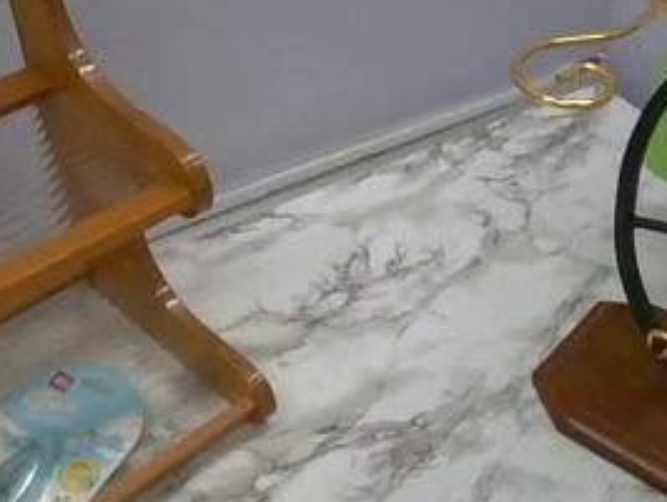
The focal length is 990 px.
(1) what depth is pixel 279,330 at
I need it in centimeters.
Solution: 66.7 centimeters
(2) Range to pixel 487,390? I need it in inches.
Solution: 24.7 inches
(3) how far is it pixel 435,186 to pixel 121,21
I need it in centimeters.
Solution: 26.0 centimeters
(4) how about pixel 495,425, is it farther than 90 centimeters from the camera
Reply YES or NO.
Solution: NO
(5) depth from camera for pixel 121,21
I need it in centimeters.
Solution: 65.7 centimeters
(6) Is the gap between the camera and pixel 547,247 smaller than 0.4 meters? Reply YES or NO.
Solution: NO
